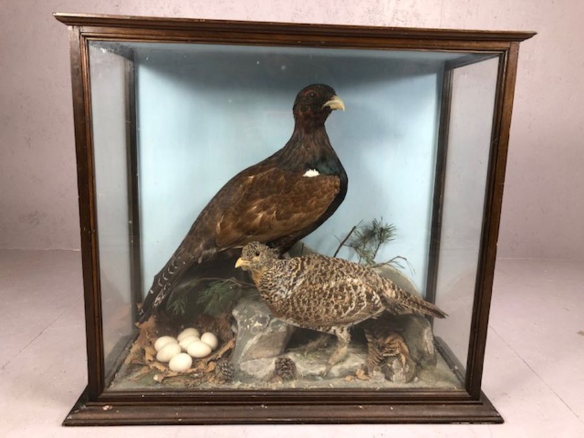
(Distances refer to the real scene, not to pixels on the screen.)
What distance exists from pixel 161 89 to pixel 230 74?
186 millimetres

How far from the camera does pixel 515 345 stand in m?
1.81

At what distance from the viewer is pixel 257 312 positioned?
4.68ft

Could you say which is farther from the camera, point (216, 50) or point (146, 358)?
point (146, 358)

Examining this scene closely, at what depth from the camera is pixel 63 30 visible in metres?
2.58

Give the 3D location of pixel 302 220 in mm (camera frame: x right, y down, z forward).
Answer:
(28, 5, 1361)

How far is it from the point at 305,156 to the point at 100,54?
53 cm

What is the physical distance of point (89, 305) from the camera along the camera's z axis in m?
1.28

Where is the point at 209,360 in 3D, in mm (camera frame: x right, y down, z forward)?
(-227, 388, 1434)

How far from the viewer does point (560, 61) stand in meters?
2.62

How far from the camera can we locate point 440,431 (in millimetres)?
1313

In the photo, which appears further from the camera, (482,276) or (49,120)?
(49,120)

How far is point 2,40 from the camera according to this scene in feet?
8.40

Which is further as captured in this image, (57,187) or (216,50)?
(57,187)

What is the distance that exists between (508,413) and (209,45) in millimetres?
1211

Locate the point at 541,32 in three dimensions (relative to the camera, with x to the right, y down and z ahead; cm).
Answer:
(123, -92, 258)

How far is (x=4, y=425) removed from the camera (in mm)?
1287

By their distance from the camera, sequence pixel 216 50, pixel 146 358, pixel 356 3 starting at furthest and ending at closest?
pixel 356 3 → pixel 146 358 → pixel 216 50

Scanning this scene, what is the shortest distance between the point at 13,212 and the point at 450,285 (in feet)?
7.70

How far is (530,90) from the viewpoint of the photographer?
2.66 metres

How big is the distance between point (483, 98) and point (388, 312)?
604mm

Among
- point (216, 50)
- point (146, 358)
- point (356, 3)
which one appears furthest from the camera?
point (356, 3)

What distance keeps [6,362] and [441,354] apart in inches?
51.5
